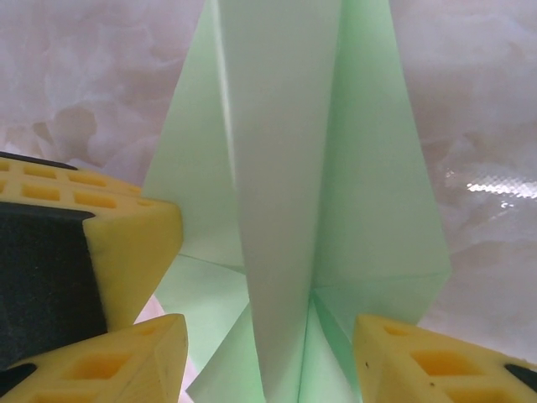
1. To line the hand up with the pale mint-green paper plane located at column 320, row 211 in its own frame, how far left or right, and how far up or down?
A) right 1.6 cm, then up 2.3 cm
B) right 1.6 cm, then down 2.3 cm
A
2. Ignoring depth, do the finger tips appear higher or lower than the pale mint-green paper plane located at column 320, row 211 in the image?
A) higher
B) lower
B
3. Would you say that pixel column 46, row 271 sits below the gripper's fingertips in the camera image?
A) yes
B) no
B
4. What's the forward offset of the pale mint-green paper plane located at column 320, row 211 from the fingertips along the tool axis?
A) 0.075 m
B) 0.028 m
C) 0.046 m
B
